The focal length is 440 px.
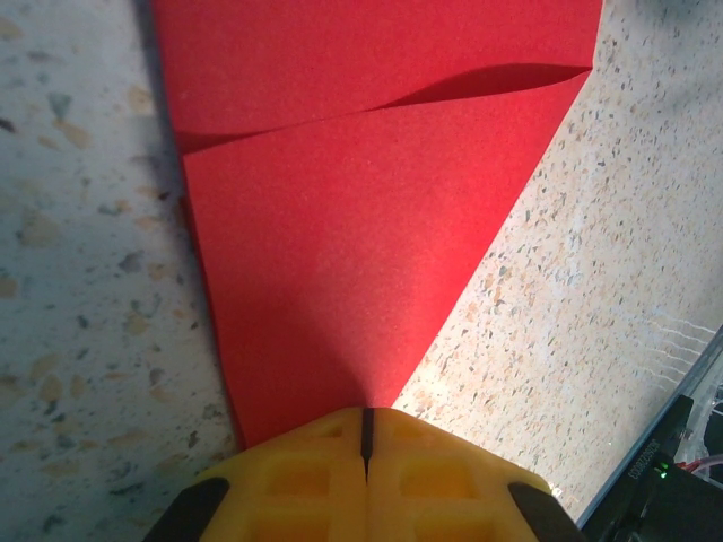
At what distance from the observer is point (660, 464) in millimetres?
321

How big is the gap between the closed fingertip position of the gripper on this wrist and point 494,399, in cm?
5.9

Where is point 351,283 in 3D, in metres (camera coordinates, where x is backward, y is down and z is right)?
(-0.077, 0.002, -0.002)

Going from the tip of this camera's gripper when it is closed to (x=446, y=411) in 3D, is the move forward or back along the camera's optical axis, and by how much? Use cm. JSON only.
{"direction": "forward", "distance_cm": 2.5}

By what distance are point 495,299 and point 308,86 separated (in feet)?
0.258

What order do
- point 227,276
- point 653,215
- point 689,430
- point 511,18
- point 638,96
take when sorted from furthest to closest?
point 689,430 → point 653,215 → point 638,96 → point 511,18 → point 227,276

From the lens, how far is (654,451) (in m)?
0.329

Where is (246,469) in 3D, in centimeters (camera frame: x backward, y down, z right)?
(-6.6, 3.0, -1.7)

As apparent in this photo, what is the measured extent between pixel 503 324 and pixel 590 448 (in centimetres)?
15.8

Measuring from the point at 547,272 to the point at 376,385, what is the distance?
0.072 m

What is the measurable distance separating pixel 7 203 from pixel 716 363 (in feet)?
1.997

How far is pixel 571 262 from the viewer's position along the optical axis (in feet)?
0.469

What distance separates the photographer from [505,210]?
0.104m

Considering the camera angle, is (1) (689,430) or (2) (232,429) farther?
(1) (689,430)

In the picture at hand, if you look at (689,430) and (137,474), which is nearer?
(137,474)

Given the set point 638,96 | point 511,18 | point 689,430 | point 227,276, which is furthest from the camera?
point 689,430

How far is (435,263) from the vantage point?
9.2cm

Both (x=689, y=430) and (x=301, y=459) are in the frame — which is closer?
(x=301, y=459)

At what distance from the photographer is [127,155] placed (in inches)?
2.00

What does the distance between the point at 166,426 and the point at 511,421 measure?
12.0 centimetres

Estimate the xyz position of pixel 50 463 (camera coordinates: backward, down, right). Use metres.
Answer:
(-0.055, 0.025, -0.040)

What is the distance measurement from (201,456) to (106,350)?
2.5 cm

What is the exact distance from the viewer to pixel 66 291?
0.167ft

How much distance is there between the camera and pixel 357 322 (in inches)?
3.21

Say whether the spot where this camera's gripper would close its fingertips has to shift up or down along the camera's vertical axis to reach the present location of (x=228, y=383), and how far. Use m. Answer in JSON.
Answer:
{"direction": "up", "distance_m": 0.017}

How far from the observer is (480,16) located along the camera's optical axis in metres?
0.078

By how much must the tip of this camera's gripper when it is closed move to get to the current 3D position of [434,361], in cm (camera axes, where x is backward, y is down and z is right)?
(-1.4, -1.2, 1.6)
